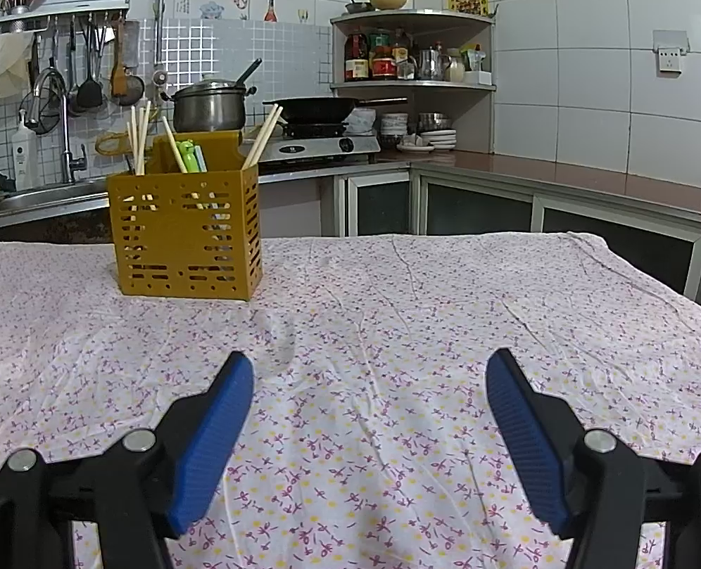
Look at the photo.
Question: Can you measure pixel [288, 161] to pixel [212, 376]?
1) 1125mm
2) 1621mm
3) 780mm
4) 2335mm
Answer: 1) 1125mm

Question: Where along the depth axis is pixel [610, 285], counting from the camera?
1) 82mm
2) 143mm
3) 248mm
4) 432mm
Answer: 4) 432mm

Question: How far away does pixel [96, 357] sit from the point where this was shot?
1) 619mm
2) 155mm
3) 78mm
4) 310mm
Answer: 4) 310mm

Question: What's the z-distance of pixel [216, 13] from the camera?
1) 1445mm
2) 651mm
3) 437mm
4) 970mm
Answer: 1) 1445mm

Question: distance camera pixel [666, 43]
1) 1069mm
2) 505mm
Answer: 1) 1069mm

